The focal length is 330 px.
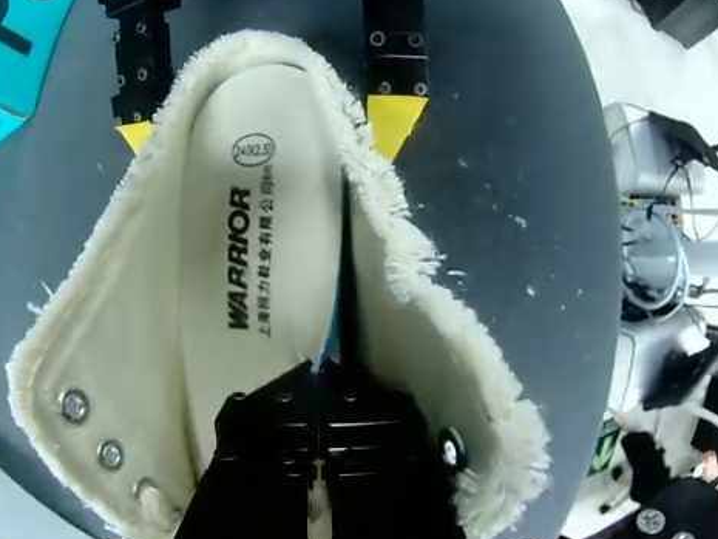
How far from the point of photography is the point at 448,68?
0.422 ft

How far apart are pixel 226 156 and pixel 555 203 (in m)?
0.142

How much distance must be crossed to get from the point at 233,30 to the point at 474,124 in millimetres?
132

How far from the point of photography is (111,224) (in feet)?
0.220

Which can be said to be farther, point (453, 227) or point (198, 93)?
point (453, 227)

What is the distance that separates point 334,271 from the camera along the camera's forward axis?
0.105 meters

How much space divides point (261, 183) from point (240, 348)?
0.187 feet

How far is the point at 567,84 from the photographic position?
0.128 m

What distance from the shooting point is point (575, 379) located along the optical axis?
13.6 centimetres

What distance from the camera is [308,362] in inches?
4.10

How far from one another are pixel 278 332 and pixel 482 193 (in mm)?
100

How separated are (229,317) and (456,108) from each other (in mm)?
127

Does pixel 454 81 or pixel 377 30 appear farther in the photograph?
pixel 454 81

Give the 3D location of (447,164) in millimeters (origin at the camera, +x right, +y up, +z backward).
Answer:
(38, 44, -131)

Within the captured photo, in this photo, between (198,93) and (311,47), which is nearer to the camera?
(198,93)

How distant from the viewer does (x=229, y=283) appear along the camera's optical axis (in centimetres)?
10.4

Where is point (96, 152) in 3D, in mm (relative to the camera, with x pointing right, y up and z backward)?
(-150, 67, -135)

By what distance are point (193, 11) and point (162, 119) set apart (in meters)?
0.116

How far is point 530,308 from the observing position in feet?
0.440

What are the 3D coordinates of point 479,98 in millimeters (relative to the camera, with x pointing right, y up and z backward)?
(58, 77, -129)

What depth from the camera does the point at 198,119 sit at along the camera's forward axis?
9.8 cm
